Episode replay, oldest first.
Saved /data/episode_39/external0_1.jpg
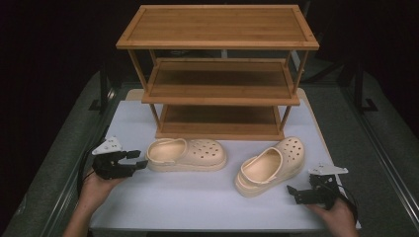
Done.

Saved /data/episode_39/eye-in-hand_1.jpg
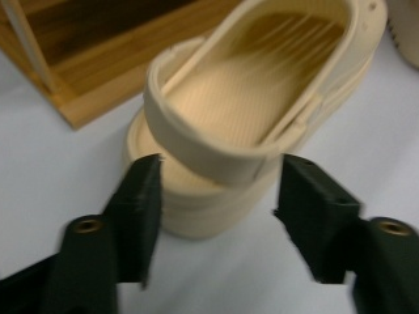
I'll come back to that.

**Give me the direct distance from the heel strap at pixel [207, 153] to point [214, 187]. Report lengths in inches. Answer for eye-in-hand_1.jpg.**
About 1.0in, straight-line.

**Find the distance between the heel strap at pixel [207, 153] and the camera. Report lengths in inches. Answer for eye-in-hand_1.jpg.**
4.9in from the camera.

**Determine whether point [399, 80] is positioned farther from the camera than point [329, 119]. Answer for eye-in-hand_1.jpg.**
Yes.

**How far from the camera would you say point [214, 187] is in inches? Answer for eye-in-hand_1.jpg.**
Around 5.6in.

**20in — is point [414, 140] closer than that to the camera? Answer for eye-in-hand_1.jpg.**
Yes.

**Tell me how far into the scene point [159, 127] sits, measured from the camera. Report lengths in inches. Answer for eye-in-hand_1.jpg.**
Somewhere near 5.0in.

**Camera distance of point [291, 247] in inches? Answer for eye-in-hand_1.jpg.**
Maybe 7.0in.

